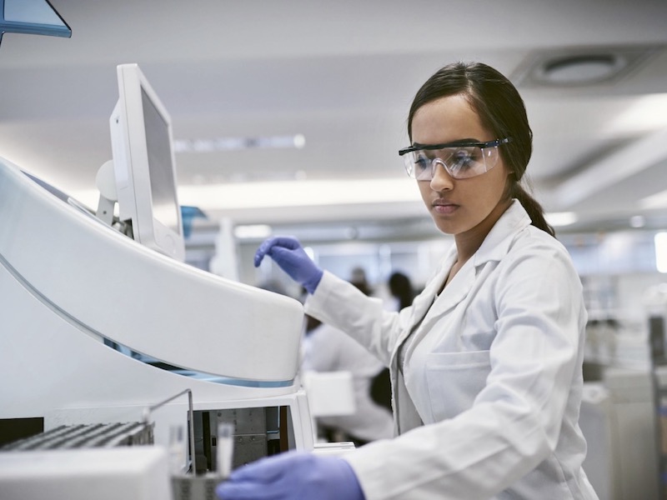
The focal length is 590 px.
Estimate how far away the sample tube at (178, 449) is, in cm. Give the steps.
Endpoints: (176, 424), (177, 474)
Actual size: about 5.3 cm
Size in pixels = sqrt((177 - 176)^2 + (474 - 424)^2) = 50 px
Depth = focal length * actual size / size in pixels = 590 * 5.3 / 50 = 62.5 cm
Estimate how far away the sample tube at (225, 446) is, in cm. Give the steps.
Endpoints: (226, 422), (224, 477)
Actual size: about 5.6 cm
Size in pixels = sqrt((226 - 224)^2 + (477 - 422)^2) = 55 px
Depth = focal length * actual size / size in pixels = 590 * 5.6 / 55 = 60.1 cm
